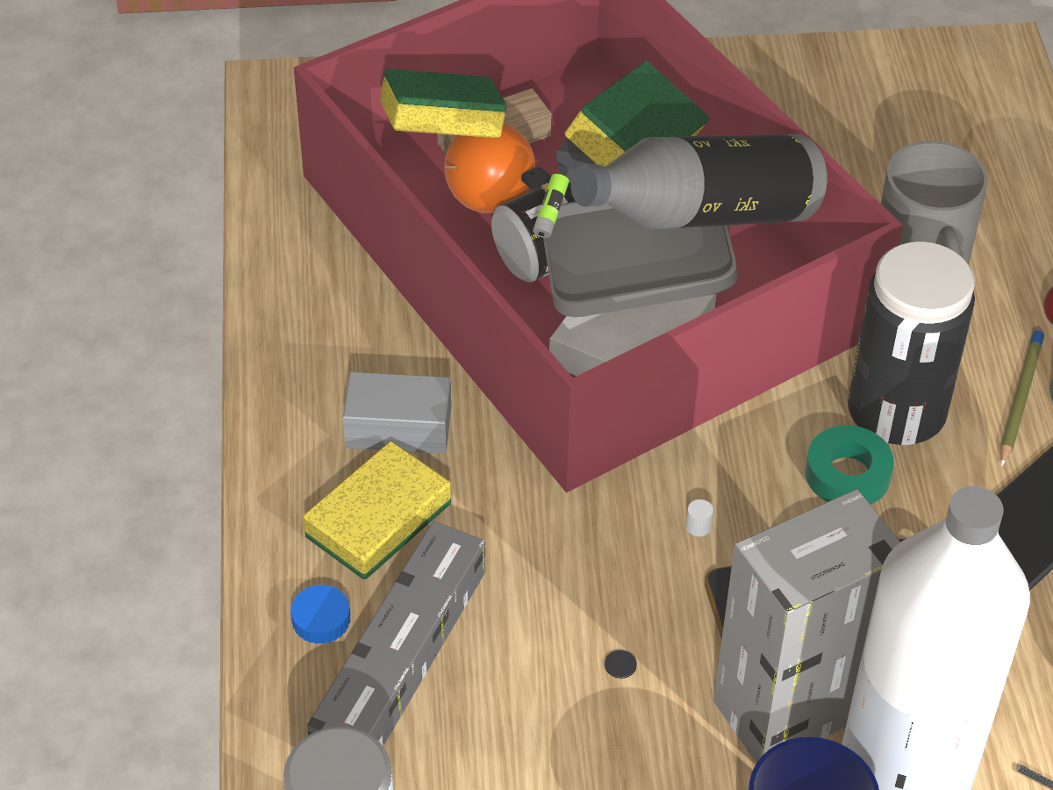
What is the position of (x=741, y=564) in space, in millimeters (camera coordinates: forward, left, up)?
(1386, -135, -107)

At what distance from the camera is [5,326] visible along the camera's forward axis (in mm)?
2723

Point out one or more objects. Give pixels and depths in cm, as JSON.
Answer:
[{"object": "key", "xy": [536, 179], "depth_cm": 175.2}]

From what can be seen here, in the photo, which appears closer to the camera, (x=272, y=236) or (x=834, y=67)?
(x=272, y=236)

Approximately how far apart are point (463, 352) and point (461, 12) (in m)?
0.307

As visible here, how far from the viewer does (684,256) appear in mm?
1674

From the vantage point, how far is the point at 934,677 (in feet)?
4.254

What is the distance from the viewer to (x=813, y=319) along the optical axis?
1.673m

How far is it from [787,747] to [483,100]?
60.7 centimetres

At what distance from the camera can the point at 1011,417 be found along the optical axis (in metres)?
1.679

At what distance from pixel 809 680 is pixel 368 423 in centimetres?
40.2

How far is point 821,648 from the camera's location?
1405 millimetres

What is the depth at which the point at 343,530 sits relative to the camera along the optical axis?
1.581 metres

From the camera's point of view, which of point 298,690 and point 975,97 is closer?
point 298,690

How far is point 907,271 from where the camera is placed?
1579 mm

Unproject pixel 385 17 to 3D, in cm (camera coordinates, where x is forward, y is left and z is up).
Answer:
(311.0, 19.9, 53.2)

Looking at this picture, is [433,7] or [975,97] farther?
[433,7]

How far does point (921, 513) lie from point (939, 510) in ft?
0.044
